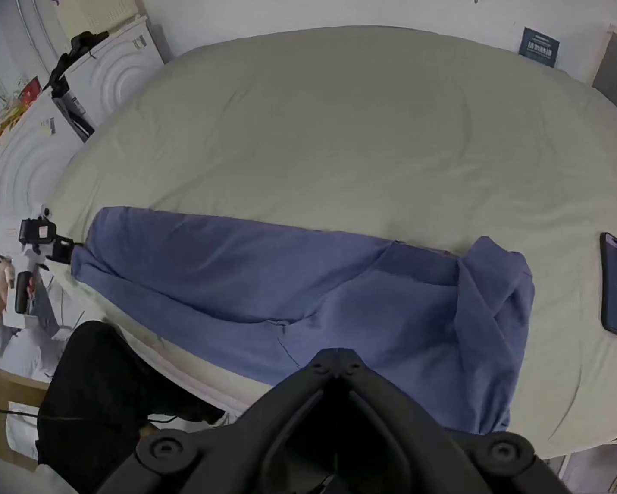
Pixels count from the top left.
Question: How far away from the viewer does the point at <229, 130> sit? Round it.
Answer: Looks like 16 inches.

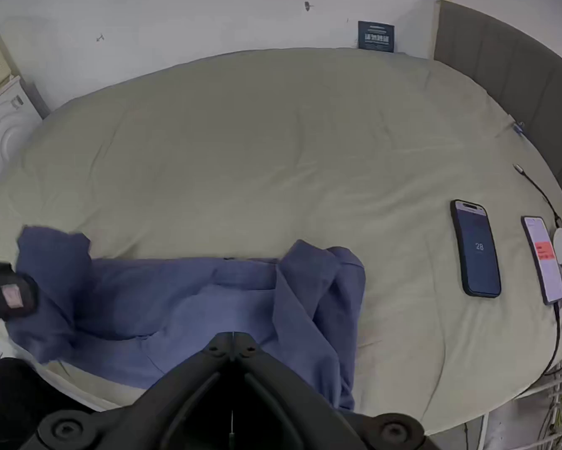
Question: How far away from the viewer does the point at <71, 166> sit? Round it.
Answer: Looks like 17 inches.

